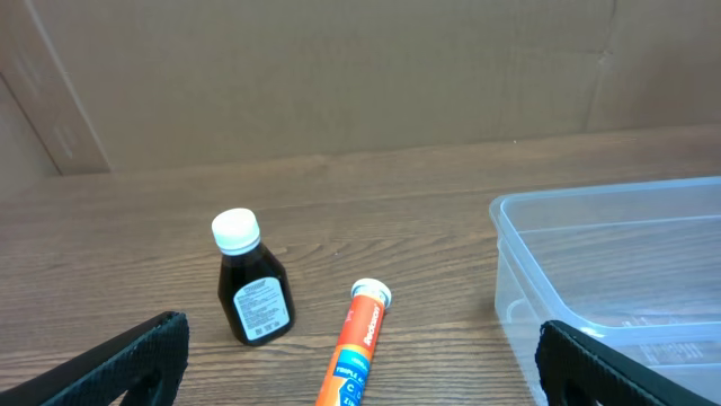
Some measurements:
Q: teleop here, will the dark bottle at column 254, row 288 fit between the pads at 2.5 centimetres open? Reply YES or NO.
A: NO
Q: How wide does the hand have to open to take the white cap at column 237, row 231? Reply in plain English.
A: It's about 3 centimetres across.
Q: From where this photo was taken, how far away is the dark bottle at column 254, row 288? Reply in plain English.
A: It's 27 centimetres away.
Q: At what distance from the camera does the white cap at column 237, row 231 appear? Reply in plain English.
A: About 25 centimetres.
